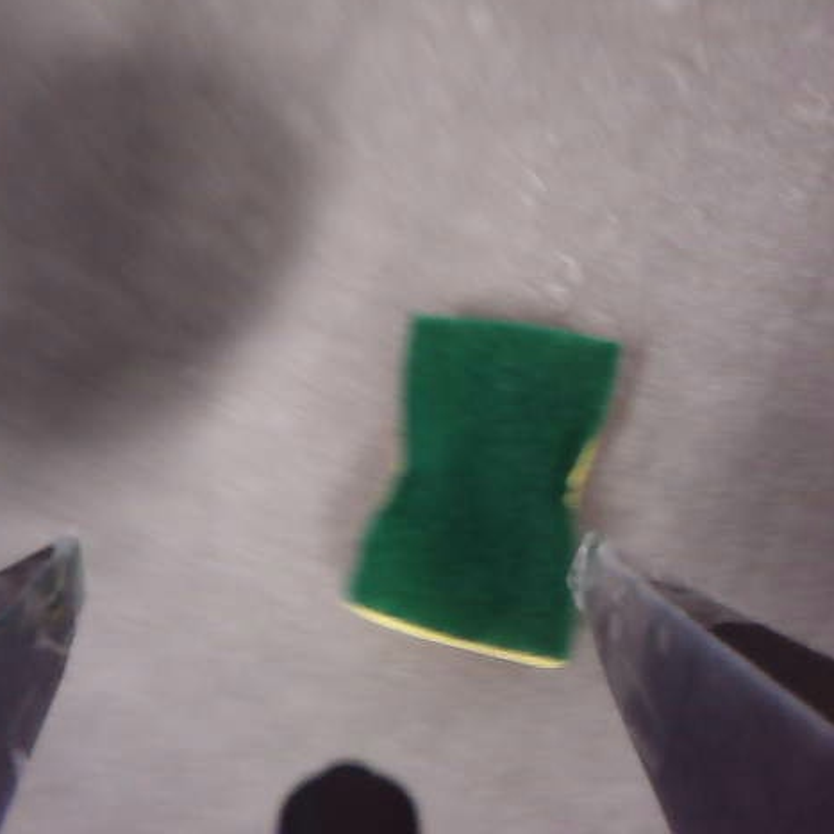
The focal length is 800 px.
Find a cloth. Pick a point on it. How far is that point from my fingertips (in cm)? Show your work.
Where the fingertips would meet: pixel (334, 558), depth ≈ 13.4 cm
Cloth: pixel (486, 486), depth ≈ 24.6 cm
Forward = object depth - fingertip depth = 24.6 - 13.4 = 11.2 cm
Right of the fingertips ≈ 4.6 cm
Down from the fingertips ≈ 0.0 cm
Total distance = √(forward² + right² + down²) = √(11.2² + 4.6² + 0.0²) = 12.1 cm
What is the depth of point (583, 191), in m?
0.306
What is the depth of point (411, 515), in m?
0.251
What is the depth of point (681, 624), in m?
0.103
